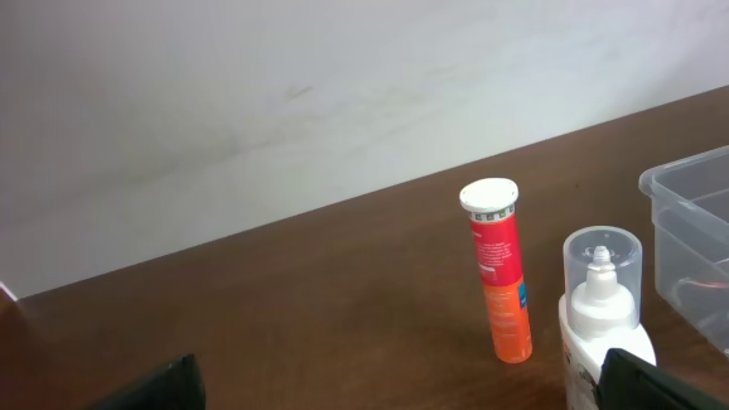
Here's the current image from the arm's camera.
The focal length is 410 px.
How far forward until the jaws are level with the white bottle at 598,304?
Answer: approximately 7.4 centimetres
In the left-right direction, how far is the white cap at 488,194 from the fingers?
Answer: right by 4.9 centimetres
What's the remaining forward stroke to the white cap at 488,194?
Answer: approximately 15.4 centimetres
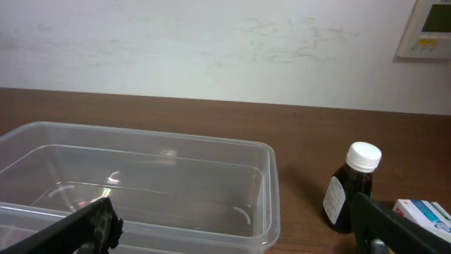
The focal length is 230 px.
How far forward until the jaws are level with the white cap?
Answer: approximately 12.8 centimetres
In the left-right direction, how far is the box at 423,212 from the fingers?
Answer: right by 24.3 centimetres
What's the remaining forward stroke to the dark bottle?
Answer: approximately 13.1 centimetres
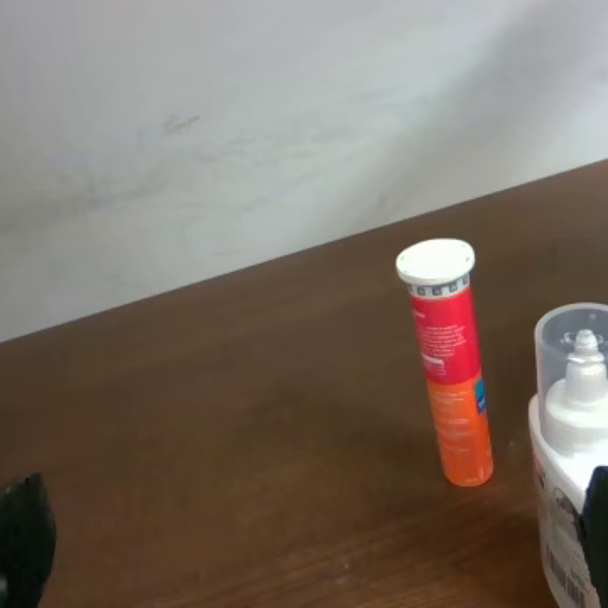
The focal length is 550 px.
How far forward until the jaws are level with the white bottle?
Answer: approximately 7.2 centimetres
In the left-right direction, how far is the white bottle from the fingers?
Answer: right by 8.7 centimetres
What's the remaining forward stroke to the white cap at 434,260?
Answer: approximately 15.4 centimetres
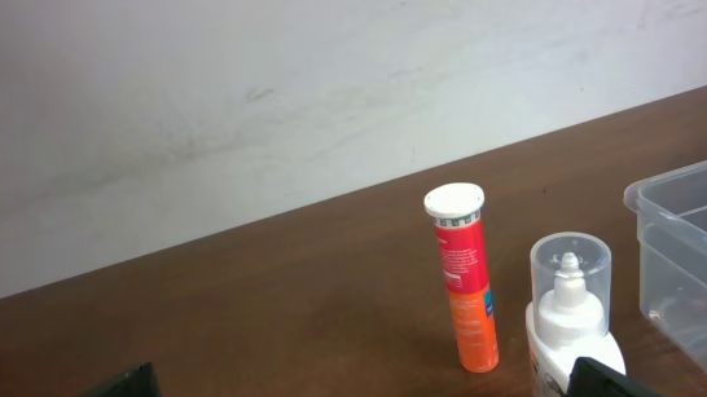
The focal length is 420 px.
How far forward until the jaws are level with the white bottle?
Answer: approximately 7.2 centimetres
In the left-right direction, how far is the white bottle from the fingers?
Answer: right by 8.7 centimetres
